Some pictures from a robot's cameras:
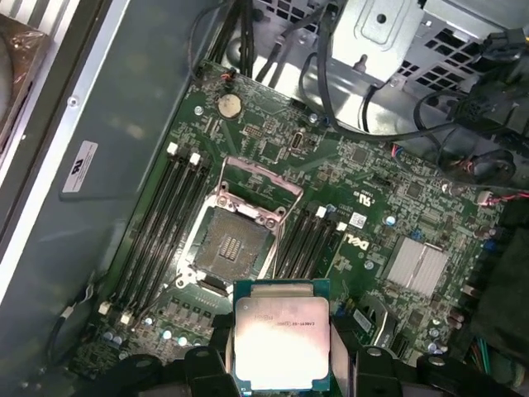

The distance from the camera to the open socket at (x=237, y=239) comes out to 29cm.
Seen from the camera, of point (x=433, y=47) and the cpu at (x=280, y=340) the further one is point (x=433, y=47).
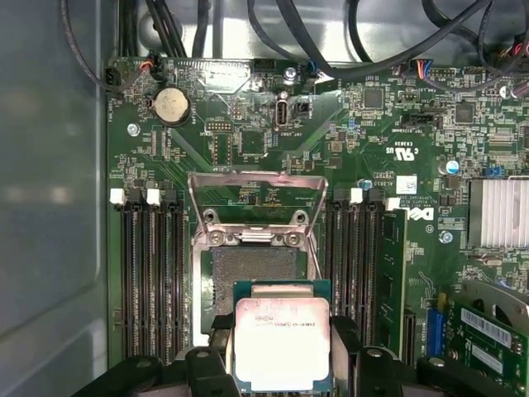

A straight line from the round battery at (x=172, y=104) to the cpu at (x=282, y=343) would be 14cm long.
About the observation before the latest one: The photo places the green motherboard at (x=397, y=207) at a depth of 30cm.
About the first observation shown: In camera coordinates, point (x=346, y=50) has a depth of 21cm.
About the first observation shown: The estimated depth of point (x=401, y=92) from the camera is 31cm.
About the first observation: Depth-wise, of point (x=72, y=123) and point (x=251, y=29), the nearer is point (x=72, y=123).
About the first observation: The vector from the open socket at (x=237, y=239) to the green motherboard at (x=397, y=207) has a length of 15cm.
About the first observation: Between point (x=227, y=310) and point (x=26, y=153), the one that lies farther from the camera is point (x=227, y=310).
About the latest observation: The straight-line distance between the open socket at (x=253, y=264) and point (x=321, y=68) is 12cm.
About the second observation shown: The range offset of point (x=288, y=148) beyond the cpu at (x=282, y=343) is 6cm.
